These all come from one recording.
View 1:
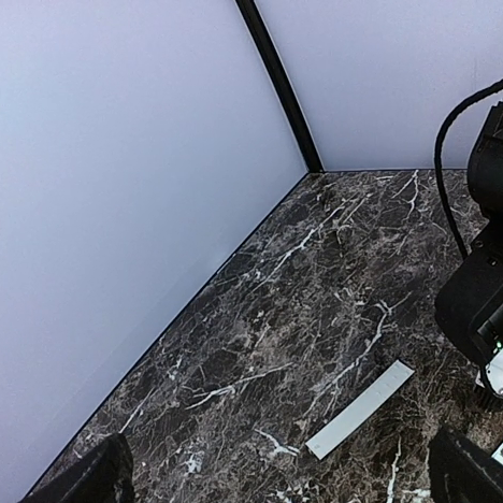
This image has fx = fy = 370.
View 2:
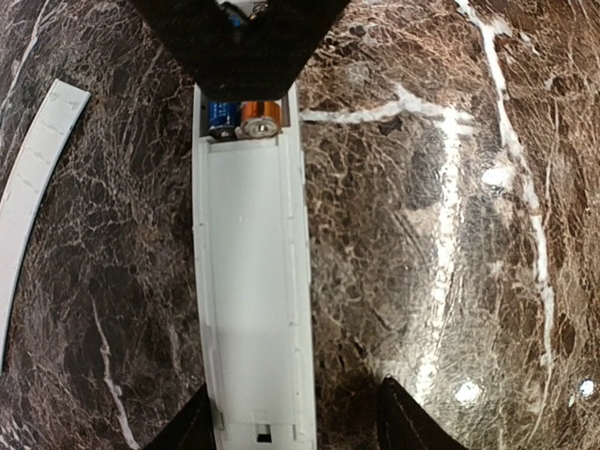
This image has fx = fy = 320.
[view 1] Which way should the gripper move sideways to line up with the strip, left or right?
Right.
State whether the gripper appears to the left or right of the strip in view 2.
Right.
